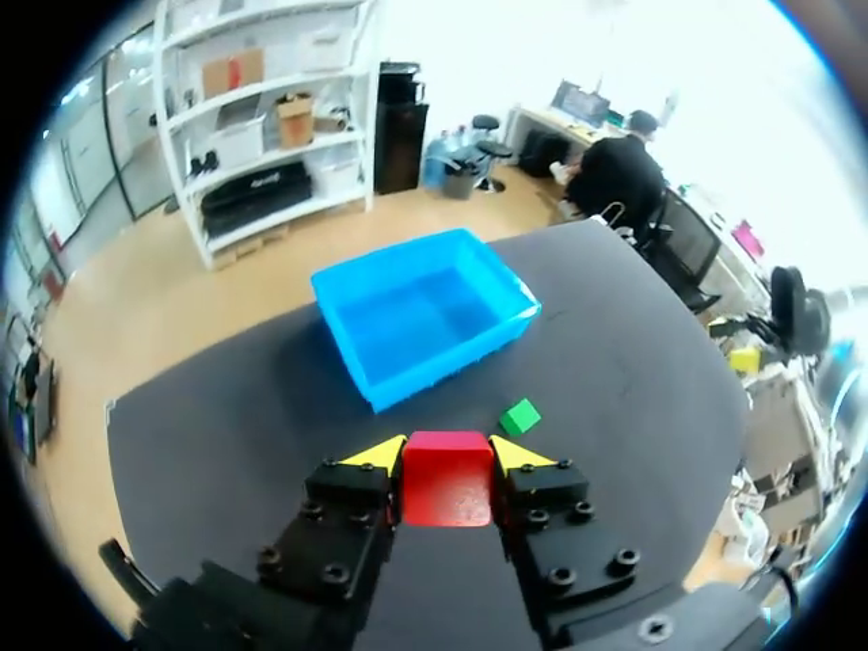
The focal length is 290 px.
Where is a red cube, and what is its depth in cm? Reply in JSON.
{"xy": [448, 478], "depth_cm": 9.1}
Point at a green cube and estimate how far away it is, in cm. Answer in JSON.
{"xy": [518, 415], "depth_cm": 29.0}
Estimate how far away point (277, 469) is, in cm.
23.9
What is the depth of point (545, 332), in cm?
40.1
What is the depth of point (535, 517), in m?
0.062
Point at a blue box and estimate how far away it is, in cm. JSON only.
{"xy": [422, 308], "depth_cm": 38.5}
